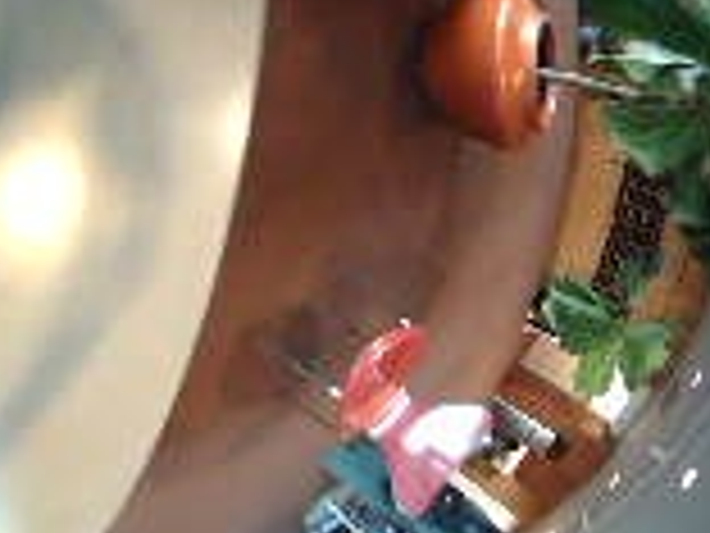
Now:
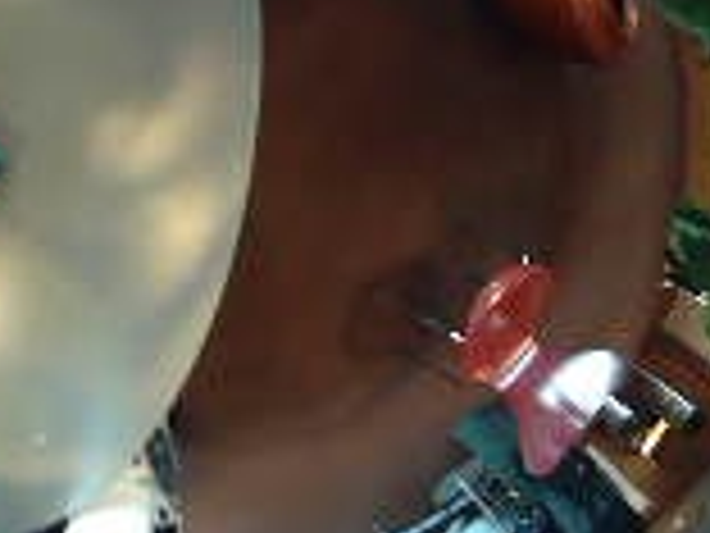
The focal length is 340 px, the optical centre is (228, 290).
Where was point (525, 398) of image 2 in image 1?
[397, 442]
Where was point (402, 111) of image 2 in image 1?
[308, 168]
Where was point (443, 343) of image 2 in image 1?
[318, 390]
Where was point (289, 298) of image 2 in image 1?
hidden
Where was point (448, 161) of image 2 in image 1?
[342, 219]
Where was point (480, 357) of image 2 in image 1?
[354, 404]
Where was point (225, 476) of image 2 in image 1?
hidden
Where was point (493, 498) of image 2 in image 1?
[363, 521]
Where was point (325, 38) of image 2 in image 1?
hidden
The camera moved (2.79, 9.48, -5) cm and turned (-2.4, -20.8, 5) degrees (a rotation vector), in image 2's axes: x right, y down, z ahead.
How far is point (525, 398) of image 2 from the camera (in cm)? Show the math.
In image 1: (397, 442)
Lens distortion: too large to triangulate
Depth by eye ≈ 85.4 cm
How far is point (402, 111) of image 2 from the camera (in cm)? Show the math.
In image 1: (308, 168)
Lens distortion: too large to triangulate
Depth by eye ≈ 97.0 cm
